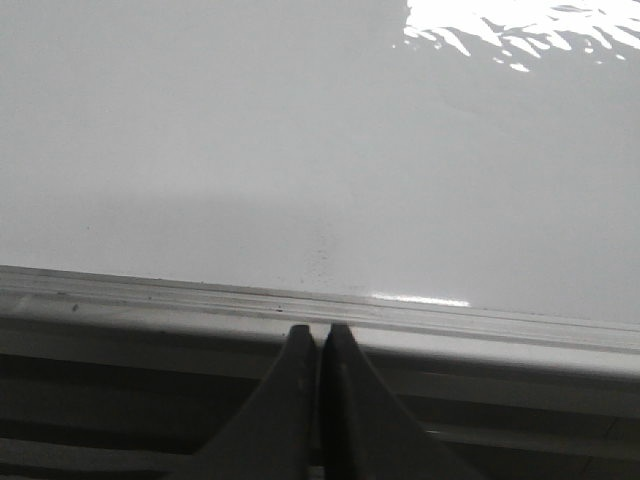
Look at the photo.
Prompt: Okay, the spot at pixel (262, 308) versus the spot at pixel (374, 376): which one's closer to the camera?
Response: spot at pixel (374, 376)

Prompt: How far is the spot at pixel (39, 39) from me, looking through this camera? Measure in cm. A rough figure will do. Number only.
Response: 21

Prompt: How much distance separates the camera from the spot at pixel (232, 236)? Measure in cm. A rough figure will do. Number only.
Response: 20

